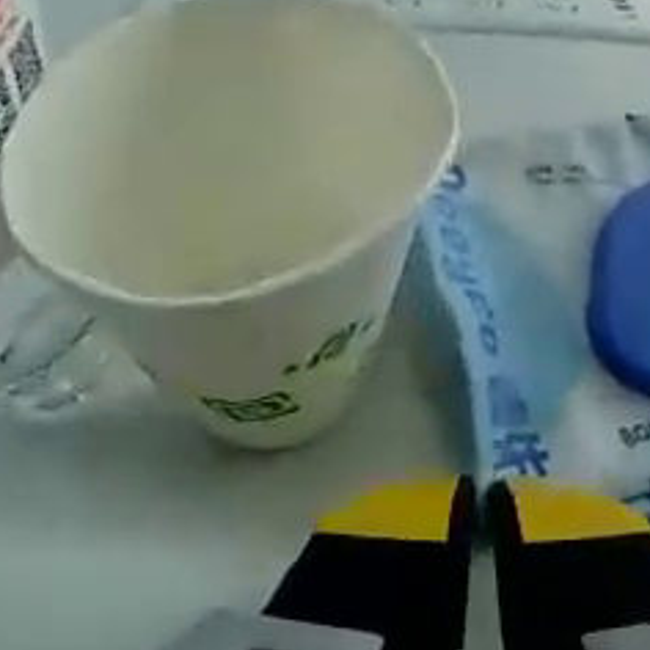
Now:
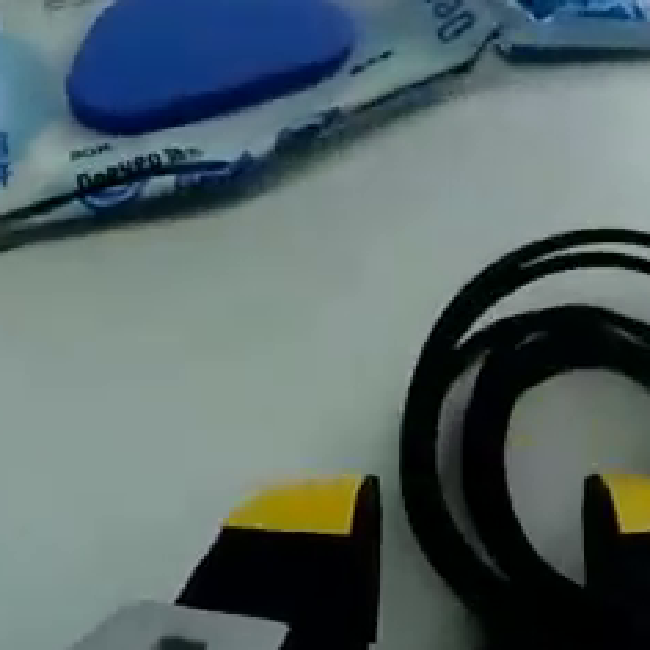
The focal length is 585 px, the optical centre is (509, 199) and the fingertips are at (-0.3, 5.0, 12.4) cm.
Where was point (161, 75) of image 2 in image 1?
out of view
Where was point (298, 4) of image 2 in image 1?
out of view
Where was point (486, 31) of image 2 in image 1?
out of view
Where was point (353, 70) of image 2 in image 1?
out of view
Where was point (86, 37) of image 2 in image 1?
[598, 245]
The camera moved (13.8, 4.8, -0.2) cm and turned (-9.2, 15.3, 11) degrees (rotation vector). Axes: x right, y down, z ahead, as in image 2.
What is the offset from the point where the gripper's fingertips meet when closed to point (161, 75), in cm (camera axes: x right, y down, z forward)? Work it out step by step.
Same point in image 1: out of view, so can't triangulate
Depth ≈ 17.4 cm
Right of the camera ≈ -12.1 cm
Down from the camera ≈ -4.3 cm
Offset = (right, down, depth) − fingertips = (-12.1, -4.3, 17.4) − (-0.3, 5.0, 12.4) = (-11.8, -9.3, 5.0) cm
Between the fingers? no
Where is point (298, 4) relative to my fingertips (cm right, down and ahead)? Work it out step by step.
Same point in image 1: out of view, so can't triangulate
Depth ≈ 21.6 cm
Right of the camera ≈ -8.5 cm
Down from the camera ≈ -7.9 cm
Offset = (right, down, depth) − fingertips = (-8.5, -7.9, 21.6) − (-0.3, 5.0, 12.4) = (-8.2, -12.9, 9.2) cm
Between the fingers? no
